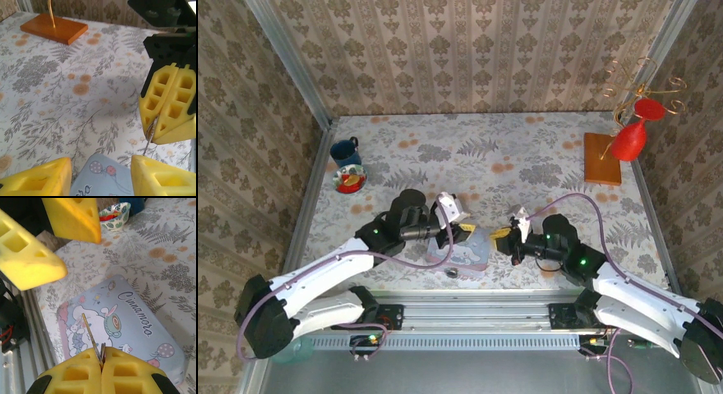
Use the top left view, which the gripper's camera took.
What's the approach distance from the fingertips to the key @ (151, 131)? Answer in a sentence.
The remaining forward travel before the fingers are even with the key @ (151, 131) is 1.8 in.
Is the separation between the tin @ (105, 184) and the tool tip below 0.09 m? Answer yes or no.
no
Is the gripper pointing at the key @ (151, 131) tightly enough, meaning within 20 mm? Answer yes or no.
no
